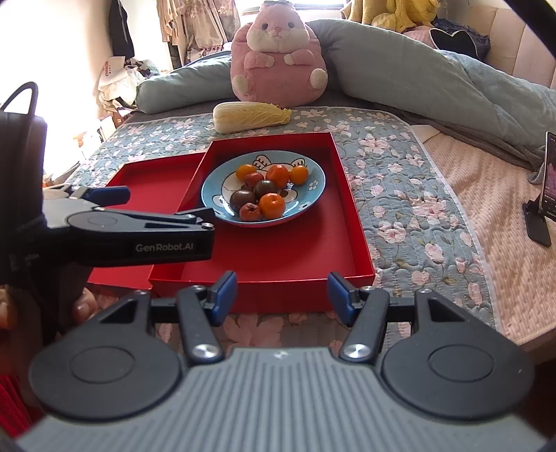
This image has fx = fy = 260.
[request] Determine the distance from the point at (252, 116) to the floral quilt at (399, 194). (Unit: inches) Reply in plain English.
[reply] Around 16.1 in, point to point.
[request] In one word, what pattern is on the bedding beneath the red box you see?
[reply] Floral
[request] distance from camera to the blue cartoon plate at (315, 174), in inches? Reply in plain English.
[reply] Close to 17.1 in.
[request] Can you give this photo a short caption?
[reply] A gripper faces an open red box on a bed, with a plush toy sitting behind it.
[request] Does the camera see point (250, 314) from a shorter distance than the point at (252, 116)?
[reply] Yes.
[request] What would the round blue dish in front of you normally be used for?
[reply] Holding or serving food
